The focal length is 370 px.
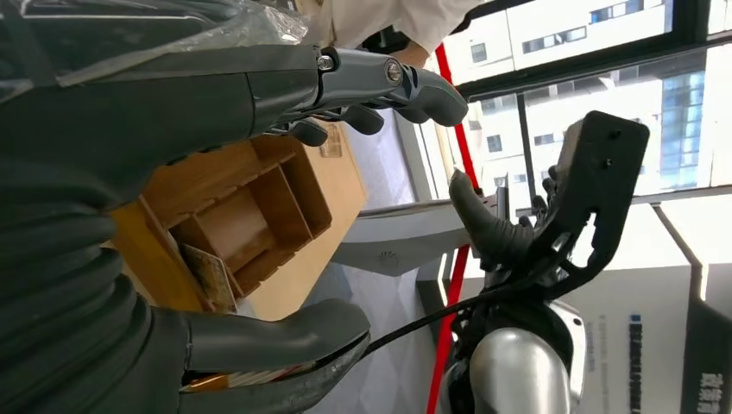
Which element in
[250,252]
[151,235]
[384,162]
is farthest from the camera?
[384,162]

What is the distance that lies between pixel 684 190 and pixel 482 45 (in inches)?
74.86

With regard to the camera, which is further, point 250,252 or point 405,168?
point 405,168

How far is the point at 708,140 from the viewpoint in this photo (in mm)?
2713

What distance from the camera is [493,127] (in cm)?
296.6

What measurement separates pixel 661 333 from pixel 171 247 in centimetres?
306.3

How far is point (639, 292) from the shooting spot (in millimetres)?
2351

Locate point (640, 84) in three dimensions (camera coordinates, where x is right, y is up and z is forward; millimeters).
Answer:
(1966, 916, 2657)

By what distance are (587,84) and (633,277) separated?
55.49 inches

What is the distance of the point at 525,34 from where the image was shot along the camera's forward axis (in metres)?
2.466

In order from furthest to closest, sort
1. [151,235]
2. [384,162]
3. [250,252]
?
1. [384,162]
2. [250,252]
3. [151,235]

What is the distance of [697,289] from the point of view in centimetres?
225.3

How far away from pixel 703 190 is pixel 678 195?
17.0cm

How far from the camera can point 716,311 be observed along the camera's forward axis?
227.5 centimetres

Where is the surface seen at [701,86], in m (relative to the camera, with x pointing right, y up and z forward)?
(2.334, 0.871, 2.583)

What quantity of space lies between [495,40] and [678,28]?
1.036 metres

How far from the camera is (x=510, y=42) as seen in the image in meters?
2.514

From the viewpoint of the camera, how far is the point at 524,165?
3047mm

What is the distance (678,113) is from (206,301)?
344.6 cm

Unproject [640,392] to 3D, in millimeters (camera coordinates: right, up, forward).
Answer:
(1951, -1305, 2643)

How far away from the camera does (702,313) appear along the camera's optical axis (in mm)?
2294

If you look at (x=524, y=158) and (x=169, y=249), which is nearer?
(x=169, y=249)

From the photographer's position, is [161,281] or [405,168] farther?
[405,168]
